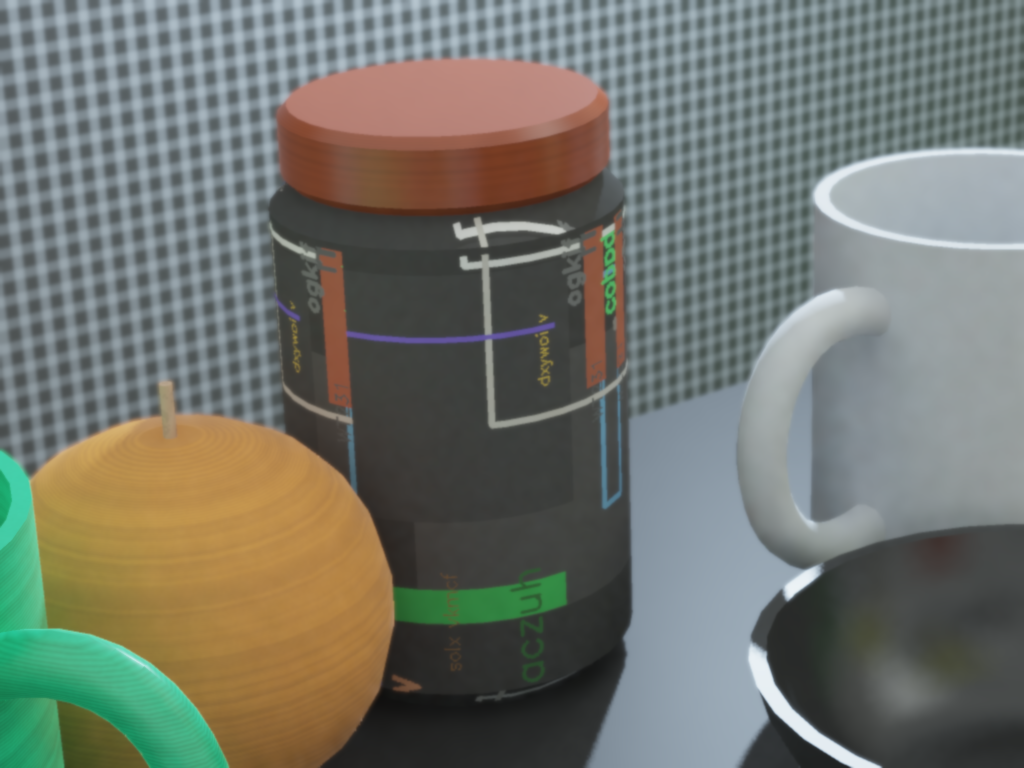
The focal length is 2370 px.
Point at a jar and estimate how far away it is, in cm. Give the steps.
Location: (465, 358)
Endpoints: (441, 59), (463, 705)
Size in the image = √((463 - 441)² + (705 - 59)²) = 646 px
Physical size ≈ 13.0 cm
Distance = focal length · physical size / size in the image = 2370 · 13.0 / 646 = 47.7 cm
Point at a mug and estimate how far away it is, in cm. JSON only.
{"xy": [898, 360], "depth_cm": 47.6}
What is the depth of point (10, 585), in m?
0.34
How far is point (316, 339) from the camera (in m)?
0.45
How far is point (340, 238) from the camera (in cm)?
43.7
